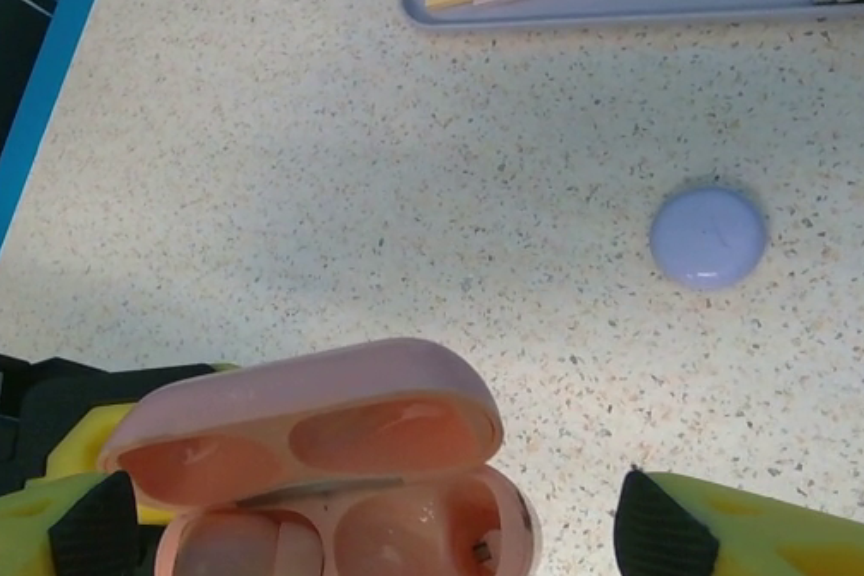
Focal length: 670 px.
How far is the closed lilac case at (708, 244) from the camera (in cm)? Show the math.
True span ≈ 4.9 cm
Edges: (708, 186), (708, 288)
Span in pixels = 288 - 186 = 102 px
Distance from the camera = focal length · true span / span in pixels = 670 · 4.9 / 102 = 32.2 cm
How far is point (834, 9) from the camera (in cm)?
31.4
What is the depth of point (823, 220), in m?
0.303
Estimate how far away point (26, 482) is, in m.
0.119
